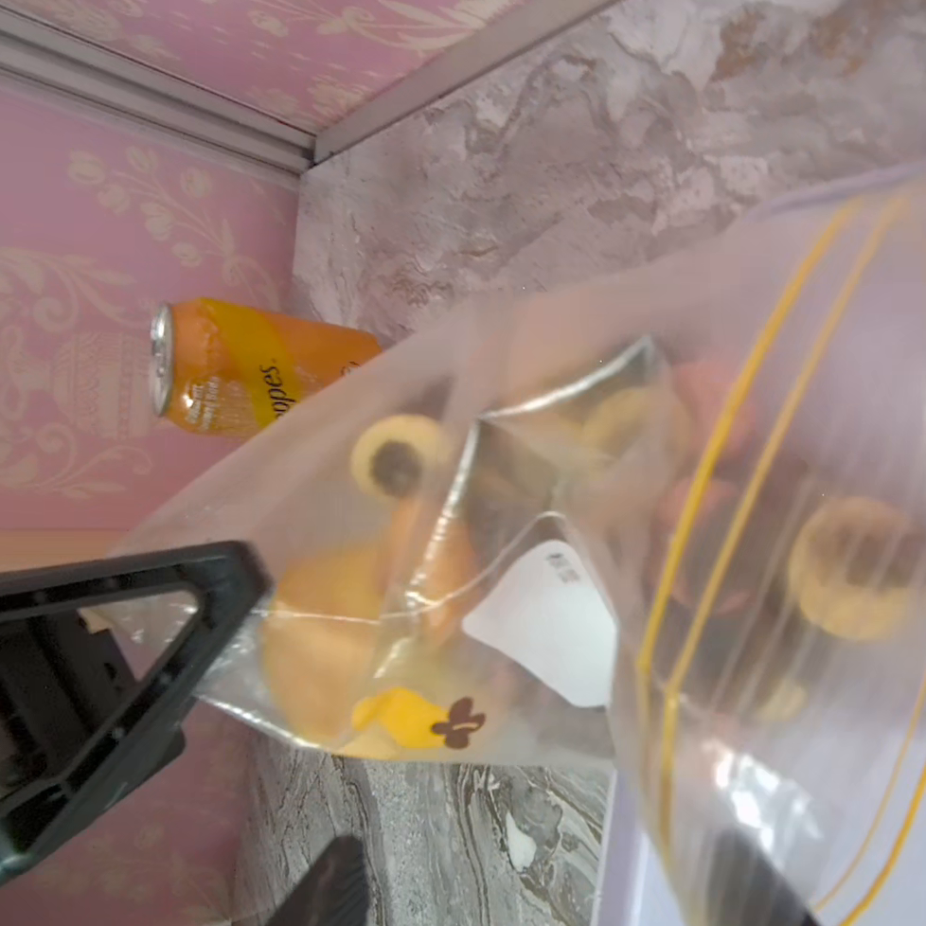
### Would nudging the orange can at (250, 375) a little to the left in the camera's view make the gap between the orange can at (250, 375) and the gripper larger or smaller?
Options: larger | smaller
larger

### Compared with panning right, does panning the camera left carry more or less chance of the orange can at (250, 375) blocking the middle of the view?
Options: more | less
more

